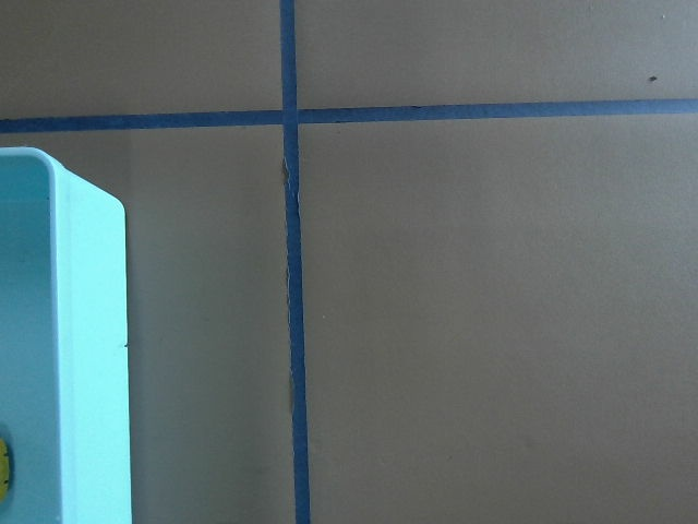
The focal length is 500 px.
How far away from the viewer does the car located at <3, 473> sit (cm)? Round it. About 34 cm from the camera.
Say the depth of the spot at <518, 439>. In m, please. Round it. The camera is 0.36 m from the spot at <518, 439>.
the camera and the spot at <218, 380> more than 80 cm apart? no
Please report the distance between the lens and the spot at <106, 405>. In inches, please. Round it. Approximately 12 in.
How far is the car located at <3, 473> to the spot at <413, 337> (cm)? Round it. I get 29 cm.
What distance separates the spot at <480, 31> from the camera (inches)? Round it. Its depth is about 14 in.
